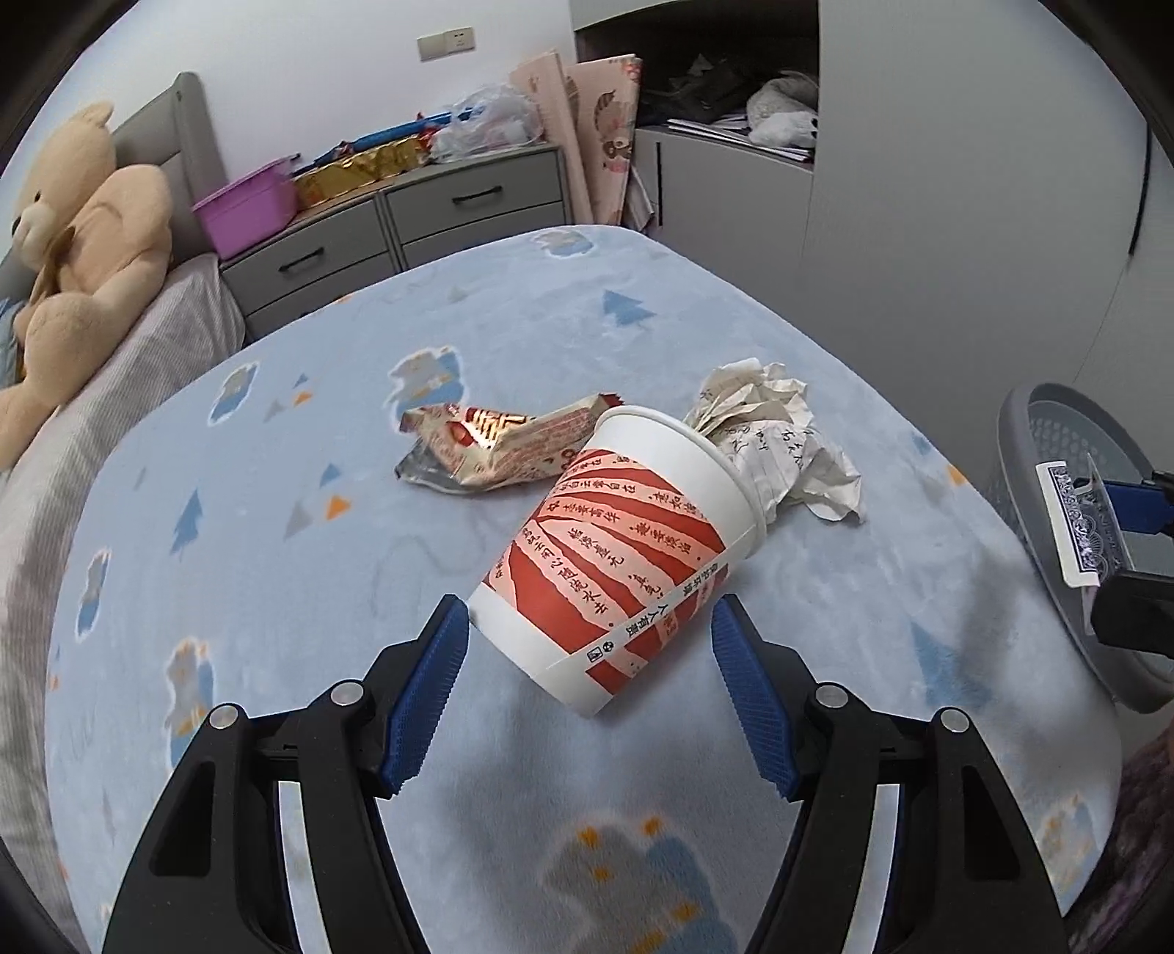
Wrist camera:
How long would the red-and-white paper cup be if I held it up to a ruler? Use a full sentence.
The longest side of the red-and-white paper cup is approximately 80 mm.
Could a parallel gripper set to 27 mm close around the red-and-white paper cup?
no
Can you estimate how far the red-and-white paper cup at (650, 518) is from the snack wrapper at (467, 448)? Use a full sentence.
In the real scene, the snack wrapper at (467, 448) and the red-and-white paper cup at (650, 518) are separated by 113 mm, point to point.
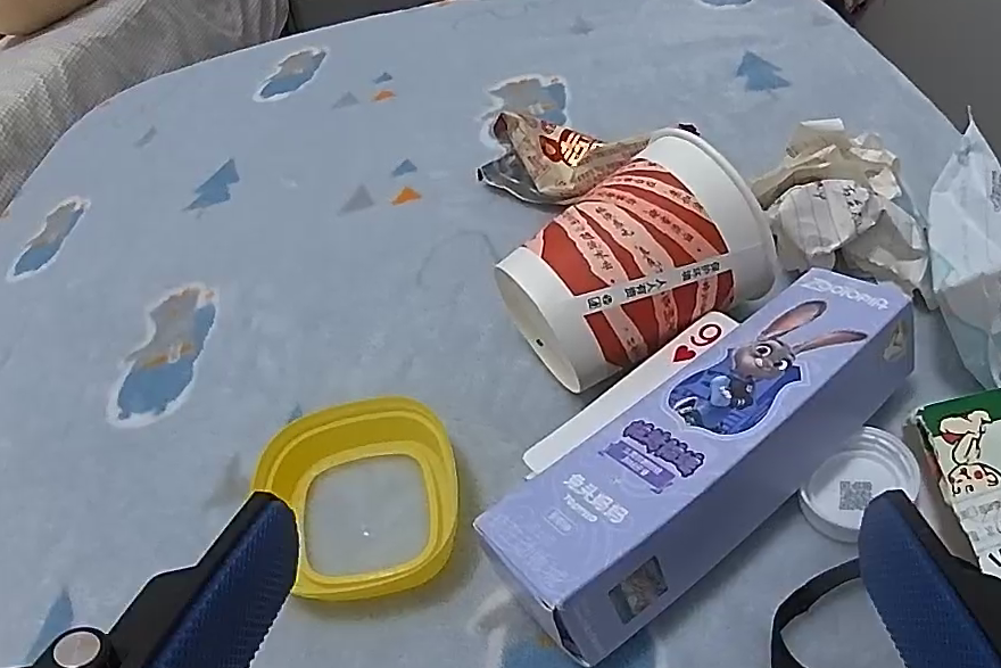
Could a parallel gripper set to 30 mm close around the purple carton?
no
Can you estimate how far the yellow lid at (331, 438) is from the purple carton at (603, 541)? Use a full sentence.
In the real scene, the purple carton at (603, 541) and the yellow lid at (331, 438) are separated by 118 mm, point to point.
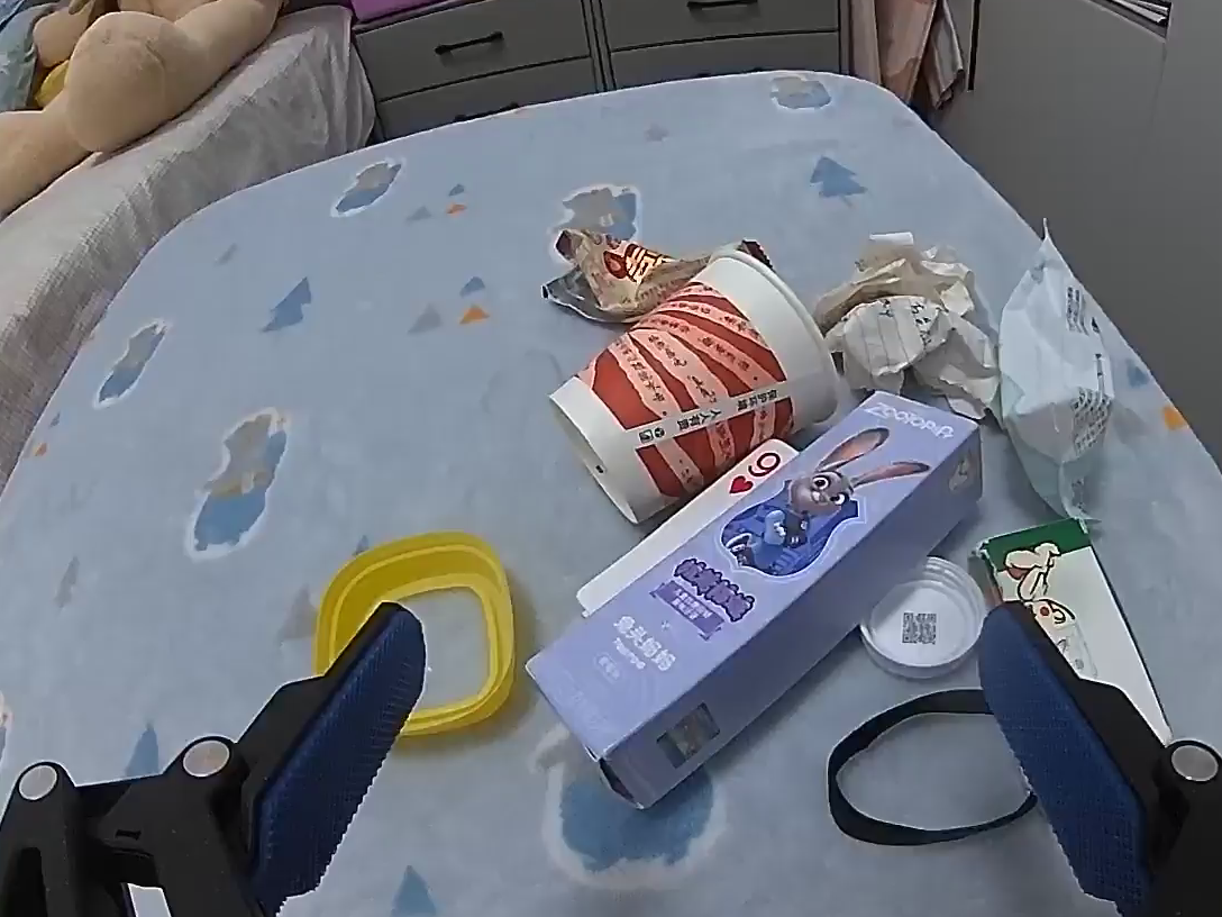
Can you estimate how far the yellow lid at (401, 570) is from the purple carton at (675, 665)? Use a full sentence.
In the real scene, the purple carton at (675, 665) and the yellow lid at (401, 570) are separated by 118 mm, point to point.
